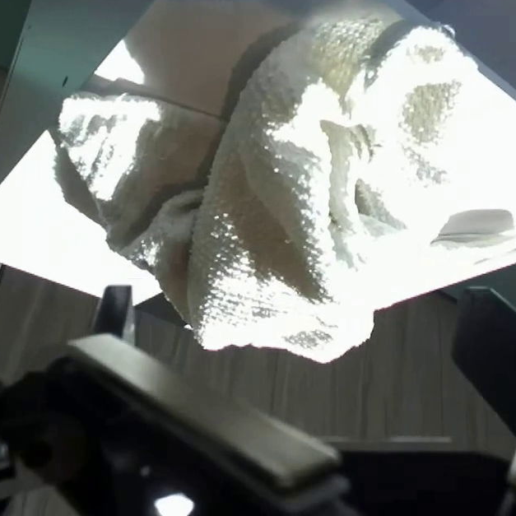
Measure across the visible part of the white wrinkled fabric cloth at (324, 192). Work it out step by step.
Real span ≈ 17.6 cm
Edges: (117, 252), (466, 152)
Apparent span = sqrt((466 - 117)^2 + (252 - 152)^2) = 363 px
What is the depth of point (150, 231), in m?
0.299
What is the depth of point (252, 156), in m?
0.230
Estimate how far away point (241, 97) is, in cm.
23.1
